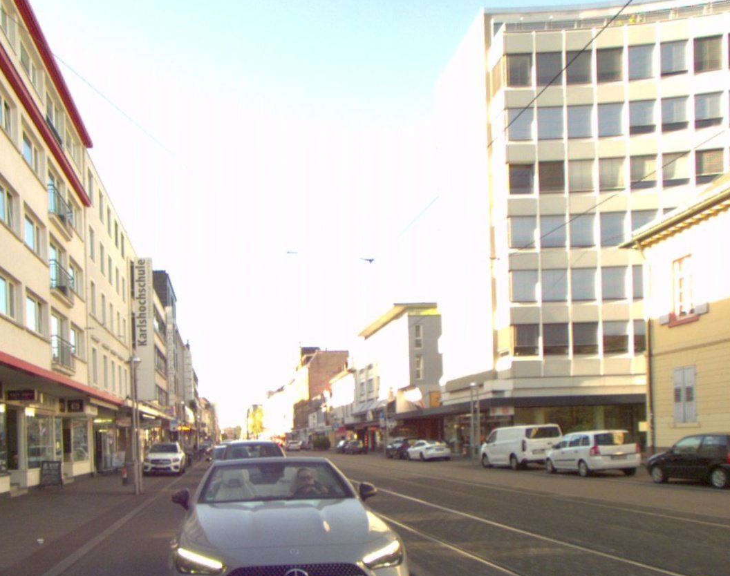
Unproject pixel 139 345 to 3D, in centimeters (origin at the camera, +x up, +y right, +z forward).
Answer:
(-368, -1570, 4210)

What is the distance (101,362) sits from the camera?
30565mm

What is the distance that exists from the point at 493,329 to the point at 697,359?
1739cm

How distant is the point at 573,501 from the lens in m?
14.8

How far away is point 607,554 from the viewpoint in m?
8.14

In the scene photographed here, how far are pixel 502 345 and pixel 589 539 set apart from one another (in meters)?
32.9

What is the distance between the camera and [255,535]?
4.61 meters

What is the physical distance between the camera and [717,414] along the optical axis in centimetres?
2364

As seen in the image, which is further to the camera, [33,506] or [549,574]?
[33,506]

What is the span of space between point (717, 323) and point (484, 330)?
19.4 metres

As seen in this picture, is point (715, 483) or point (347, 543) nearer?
point (347, 543)

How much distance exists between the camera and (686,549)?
8.74 metres

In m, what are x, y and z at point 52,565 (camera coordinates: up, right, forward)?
(-3.72, -4.30, 7.53)

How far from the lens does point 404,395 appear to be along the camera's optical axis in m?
63.0

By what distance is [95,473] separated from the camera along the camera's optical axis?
26.6m

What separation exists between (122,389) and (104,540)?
27841 millimetres

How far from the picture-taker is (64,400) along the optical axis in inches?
876

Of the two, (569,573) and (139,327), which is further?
(139,327)

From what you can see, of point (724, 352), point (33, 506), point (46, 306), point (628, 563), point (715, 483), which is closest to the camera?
point (628, 563)

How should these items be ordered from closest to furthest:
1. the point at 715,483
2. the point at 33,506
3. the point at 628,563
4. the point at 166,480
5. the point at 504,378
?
the point at 628,563 < the point at 33,506 < the point at 715,483 < the point at 166,480 < the point at 504,378

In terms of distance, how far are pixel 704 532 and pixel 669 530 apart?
0.49 m

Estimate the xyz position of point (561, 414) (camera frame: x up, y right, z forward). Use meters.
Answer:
(-9.00, 13.36, 46.47)

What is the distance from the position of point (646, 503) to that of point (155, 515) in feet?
37.4
